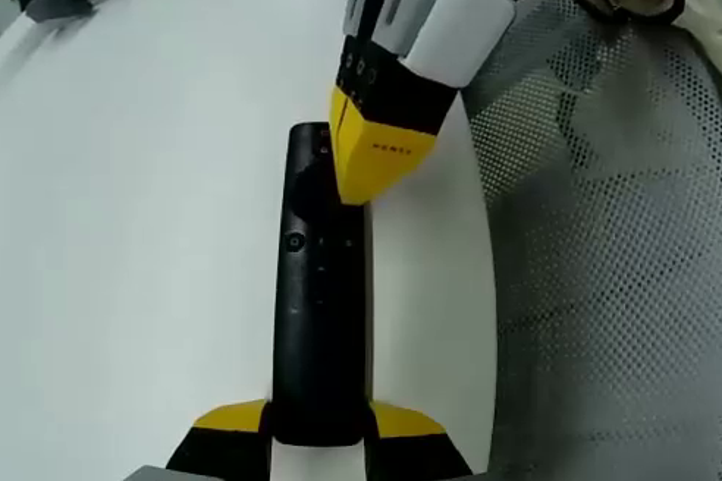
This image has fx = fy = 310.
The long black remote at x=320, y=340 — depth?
Approximately 5 inches.
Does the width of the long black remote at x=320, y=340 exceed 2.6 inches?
No.
